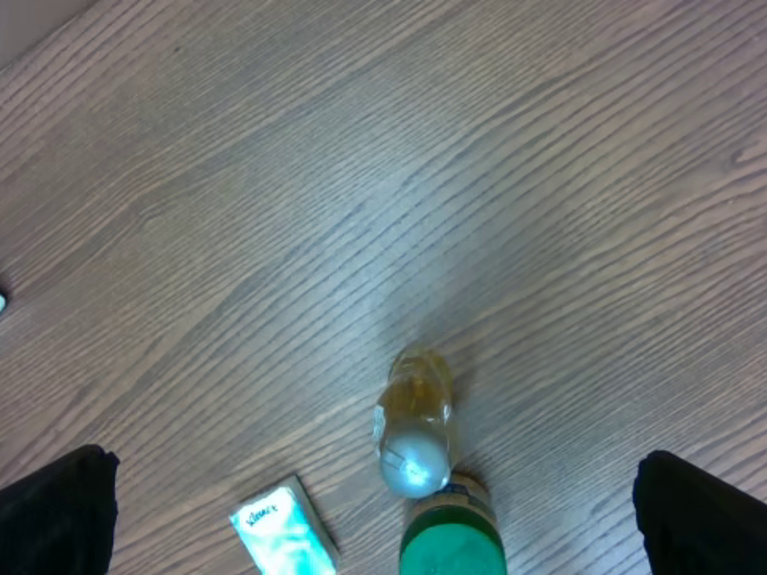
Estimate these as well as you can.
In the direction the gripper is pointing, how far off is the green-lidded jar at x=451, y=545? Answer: 144 mm along the approach axis.
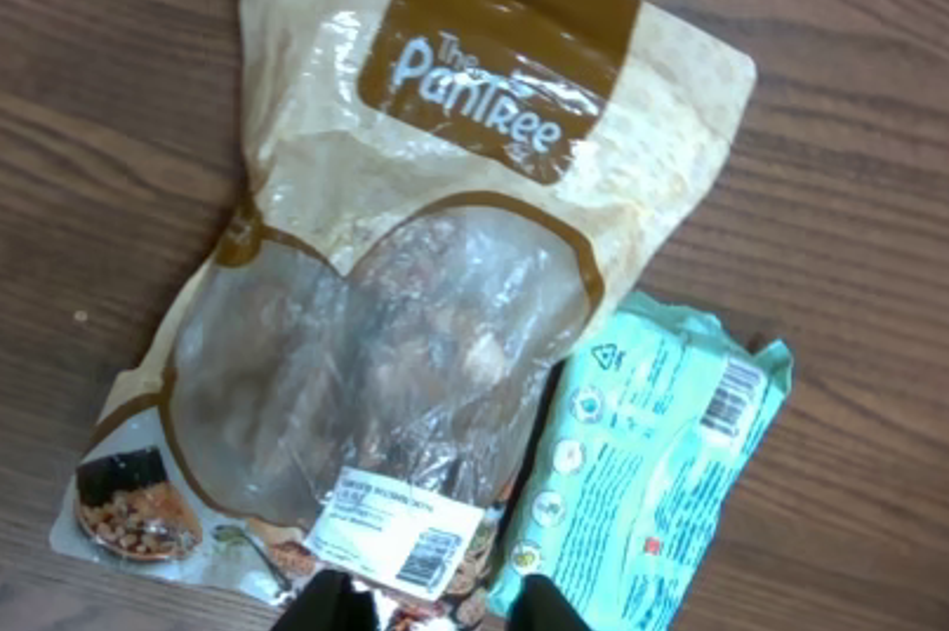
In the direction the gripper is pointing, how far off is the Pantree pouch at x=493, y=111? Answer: 159 mm along the approach axis.
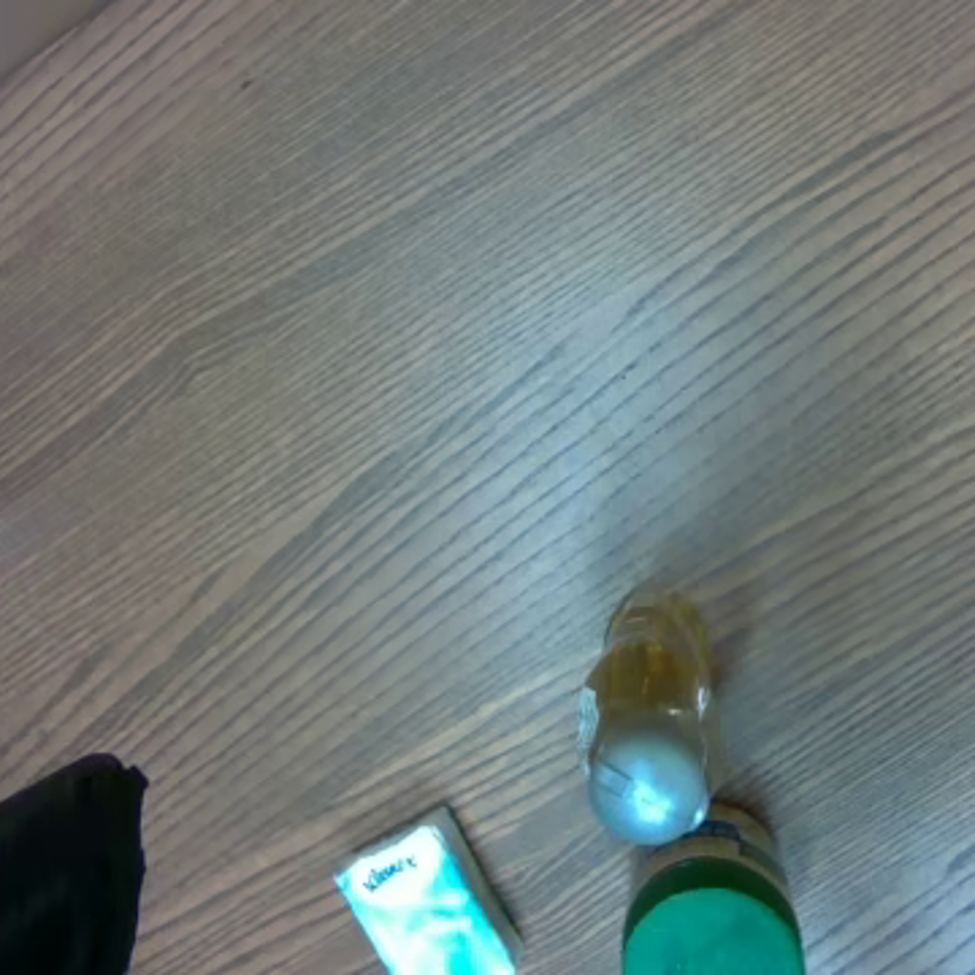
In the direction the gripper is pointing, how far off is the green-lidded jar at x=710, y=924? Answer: 144 mm along the approach axis.
